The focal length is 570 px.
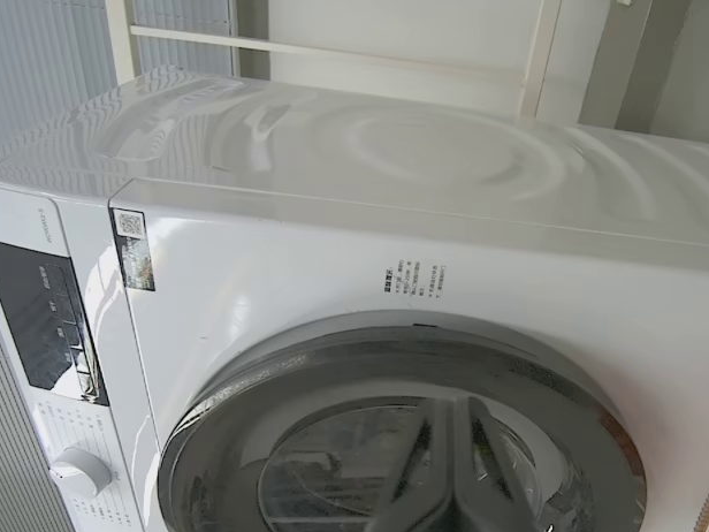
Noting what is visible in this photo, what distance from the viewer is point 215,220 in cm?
45.7

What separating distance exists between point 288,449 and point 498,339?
8.74 inches

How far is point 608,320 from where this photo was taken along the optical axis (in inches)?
17.11

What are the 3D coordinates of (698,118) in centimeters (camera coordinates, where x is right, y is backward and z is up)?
(60.8, -98.9, 26.7)

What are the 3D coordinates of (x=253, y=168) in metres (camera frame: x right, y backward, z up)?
(-0.089, -0.547, 0.084)

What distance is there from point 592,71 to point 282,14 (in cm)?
62.3

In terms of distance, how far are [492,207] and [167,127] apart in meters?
0.341

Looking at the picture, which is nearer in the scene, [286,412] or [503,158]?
[286,412]

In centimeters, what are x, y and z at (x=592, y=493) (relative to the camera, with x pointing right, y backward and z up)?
(20.4, -44.4, -19.5)

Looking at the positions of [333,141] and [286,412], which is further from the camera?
[333,141]

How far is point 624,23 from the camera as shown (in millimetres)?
1130

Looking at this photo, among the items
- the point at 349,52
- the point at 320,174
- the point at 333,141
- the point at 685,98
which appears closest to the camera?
the point at 320,174

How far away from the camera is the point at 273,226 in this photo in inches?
17.81

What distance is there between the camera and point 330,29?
122.7cm

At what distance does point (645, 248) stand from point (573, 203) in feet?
0.314

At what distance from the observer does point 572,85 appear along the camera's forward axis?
120.0 cm

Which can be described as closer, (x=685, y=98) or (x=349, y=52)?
(x=685, y=98)

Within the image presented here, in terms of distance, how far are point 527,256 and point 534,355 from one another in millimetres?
79

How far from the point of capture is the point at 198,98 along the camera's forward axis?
29.14 inches

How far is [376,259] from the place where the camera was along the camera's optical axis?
44.8cm

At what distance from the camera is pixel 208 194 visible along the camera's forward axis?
491 millimetres

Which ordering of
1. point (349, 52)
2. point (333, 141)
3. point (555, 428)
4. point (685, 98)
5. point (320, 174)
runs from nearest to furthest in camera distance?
point (555, 428), point (320, 174), point (333, 141), point (685, 98), point (349, 52)

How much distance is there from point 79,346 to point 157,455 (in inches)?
4.86
